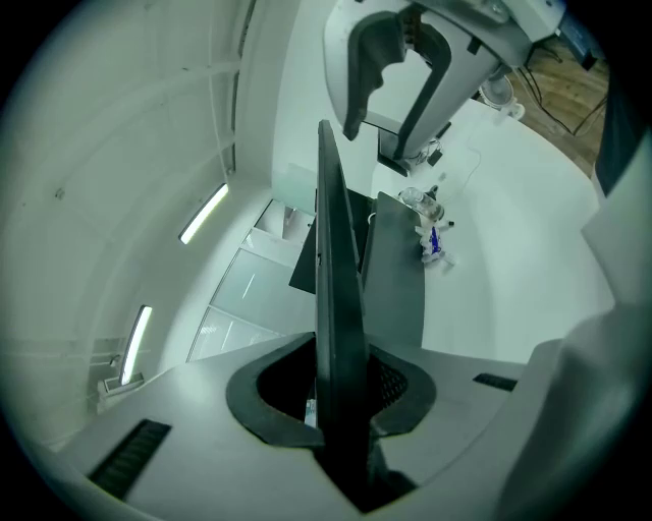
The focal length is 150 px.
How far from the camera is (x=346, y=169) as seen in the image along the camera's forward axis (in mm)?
2466

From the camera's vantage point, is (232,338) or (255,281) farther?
(255,281)

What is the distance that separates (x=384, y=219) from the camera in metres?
0.57

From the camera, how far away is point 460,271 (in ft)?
1.26

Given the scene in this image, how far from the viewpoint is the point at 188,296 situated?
2.10m

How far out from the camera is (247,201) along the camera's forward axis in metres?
3.17

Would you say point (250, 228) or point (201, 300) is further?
point (250, 228)

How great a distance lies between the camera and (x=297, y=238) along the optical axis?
3.27 m

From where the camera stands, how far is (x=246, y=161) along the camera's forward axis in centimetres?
288.1

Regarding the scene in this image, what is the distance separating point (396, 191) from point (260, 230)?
2754 mm

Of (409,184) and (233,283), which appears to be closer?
(409,184)

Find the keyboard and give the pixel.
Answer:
[331,305]

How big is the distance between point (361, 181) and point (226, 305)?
3.20 meters

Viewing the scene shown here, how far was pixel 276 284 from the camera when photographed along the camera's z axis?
8.871 ft

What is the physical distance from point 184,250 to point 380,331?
11.281ft

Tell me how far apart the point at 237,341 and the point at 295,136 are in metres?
3.56

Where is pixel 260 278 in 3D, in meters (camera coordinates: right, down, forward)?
(-1.174, 0.341, 2.661)

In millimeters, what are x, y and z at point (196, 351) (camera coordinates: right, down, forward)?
(-2053, 1471, 1804)
